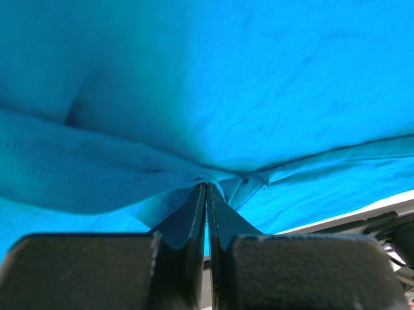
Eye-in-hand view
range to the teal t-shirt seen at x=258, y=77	14 cm
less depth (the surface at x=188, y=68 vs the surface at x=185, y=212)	the surface at x=185, y=212
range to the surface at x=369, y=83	17 cm
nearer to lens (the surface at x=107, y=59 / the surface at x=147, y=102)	the surface at x=107, y=59
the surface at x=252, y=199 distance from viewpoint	21 cm
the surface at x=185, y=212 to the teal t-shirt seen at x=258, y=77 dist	8 cm
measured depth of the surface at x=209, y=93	13 cm
